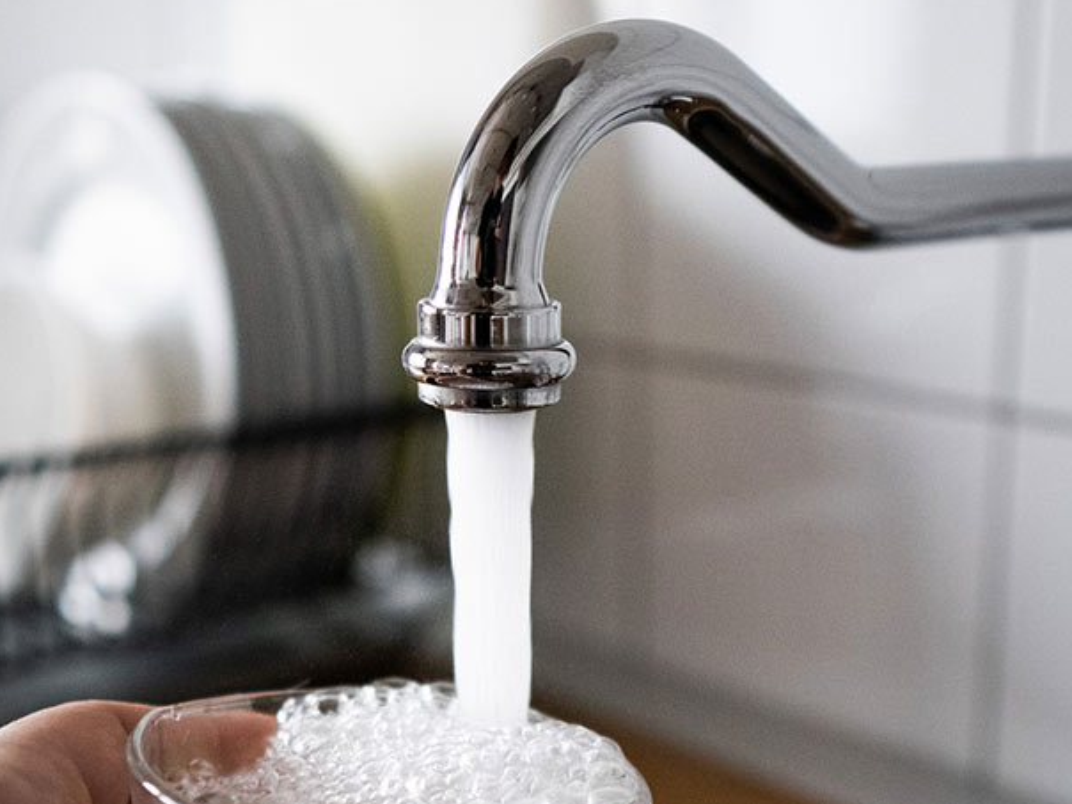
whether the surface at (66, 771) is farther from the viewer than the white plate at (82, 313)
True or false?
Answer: False
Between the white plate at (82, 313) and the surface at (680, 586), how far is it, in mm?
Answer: Straight line: 275mm.
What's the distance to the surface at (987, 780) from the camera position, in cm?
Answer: About 87.5cm.
